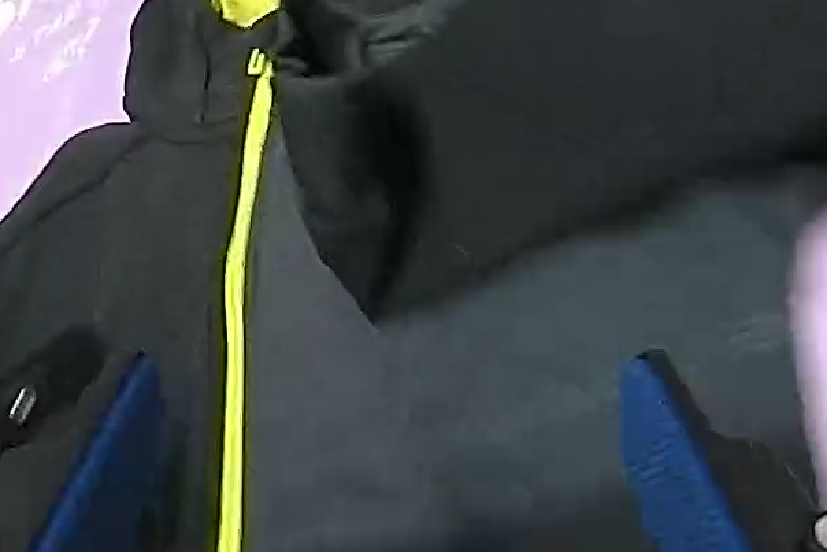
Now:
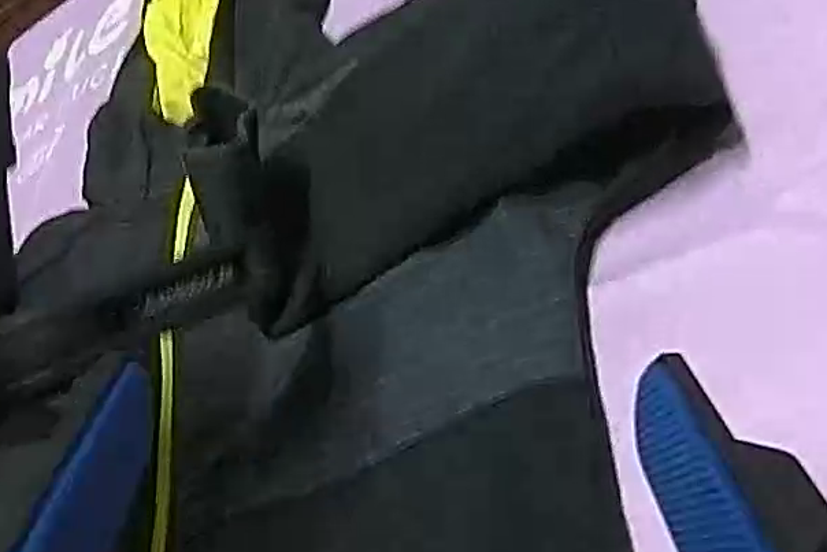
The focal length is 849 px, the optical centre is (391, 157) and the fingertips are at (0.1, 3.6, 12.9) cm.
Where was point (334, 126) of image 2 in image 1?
[459, 54]
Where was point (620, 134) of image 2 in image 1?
out of view
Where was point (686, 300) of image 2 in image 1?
out of view
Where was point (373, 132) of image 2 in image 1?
[514, 67]
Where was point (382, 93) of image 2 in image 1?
[529, 22]
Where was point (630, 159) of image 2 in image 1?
out of view
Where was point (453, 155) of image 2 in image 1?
[632, 111]
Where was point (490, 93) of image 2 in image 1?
[688, 38]
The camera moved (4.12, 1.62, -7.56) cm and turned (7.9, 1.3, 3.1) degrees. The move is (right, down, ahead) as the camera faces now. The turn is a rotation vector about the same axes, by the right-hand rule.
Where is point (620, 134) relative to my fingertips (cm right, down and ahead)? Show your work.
In image 1: out of view, so can't triangulate
Depth by eye ~ 27.7 cm
Right of the camera ~ 7.7 cm
Down from the camera ~ -0.8 cm
Offset = (right, down, depth) - fingertips = (7.7, -0.8, 27.7) - (0.1, 3.6, 12.9) = (7.6, -4.4, 14.8) cm
Between the fingers? no
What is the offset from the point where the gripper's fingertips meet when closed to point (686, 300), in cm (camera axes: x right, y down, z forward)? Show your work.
In image 1: out of view, so can't triangulate
Depth by eye ~ 24.3 cm
Right of the camera ~ 8.9 cm
Down from the camera ~ 4.3 cm
Offset = (right, down, depth) - fingertips = (8.9, 4.3, 24.3) - (0.1, 3.6, 12.9) = (8.8, 0.7, 11.4) cm
Between the fingers? no
